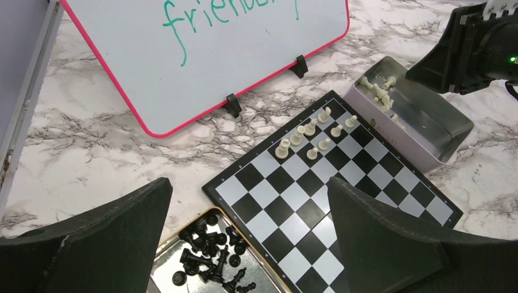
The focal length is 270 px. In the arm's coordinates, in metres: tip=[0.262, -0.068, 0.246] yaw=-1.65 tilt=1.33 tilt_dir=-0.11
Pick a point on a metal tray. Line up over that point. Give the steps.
Metal tray: at (259, 274)
Where the gripper would land: (233, 238)
Error right in the image ≈ 0.036 m
Error up in the image ≈ -0.045 m
Image right, in the arm's axes = (cos(yaw), sin(yaw)) = (cos(-1.65), sin(-1.65)) = (-0.079, -0.997)
Image up, in the arm's axes = (-sin(yaw), cos(yaw)) = (0.997, -0.079)
Move = error right × image right + error up × image up = 0.036 × (-0.079, -0.997) + (-0.045) × (0.997, -0.079) = (-0.048, -0.032) m
New position = tip + move = (0.262, -0.068) + (-0.048, -0.032) = (0.214, -0.100) m
Length of the move = √((-0.048)² + (-0.032)²) = 0.058 m
Lined up already (within 0.02 m)? 0.058 ≥ 0.02, so no
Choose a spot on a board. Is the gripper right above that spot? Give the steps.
Board: at (269, 190)
Where the gripper would land: (233, 238)
Error right in the image ≈ 0.048 m
Error up in the image ≈ 0.064 m
Image right, in the arm's axes = (cos(yaw), sin(yaw)) = (cos(-1.65), sin(-1.65)) = (-0.079, -0.997)
Image up, in the arm's axes = (-sin(yaw), cos(yaw)) = (0.997, -0.079)
Move = error right × image right + error up × image up = 0.048 × (-0.079, -0.997) + 0.064 × (0.997, -0.079) = (0.060, -0.053) m
New position = tip + move = (0.262, -0.068) + (0.060, -0.053) = (0.322, -0.121) m
Length of the move = √(0.060² + (-0.053)²) = 0.080 m
Lined up (within 0.02 m)? 0.080 ≥ 0.02, so no
